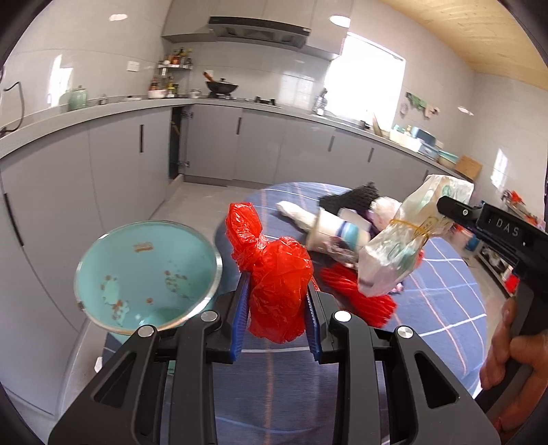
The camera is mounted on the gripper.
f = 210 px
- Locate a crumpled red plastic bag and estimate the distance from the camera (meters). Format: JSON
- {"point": [274, 274], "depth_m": 0.10}
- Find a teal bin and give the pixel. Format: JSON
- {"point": [147, 274]}
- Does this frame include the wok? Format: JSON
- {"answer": true}
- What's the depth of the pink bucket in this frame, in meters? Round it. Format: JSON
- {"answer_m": null}
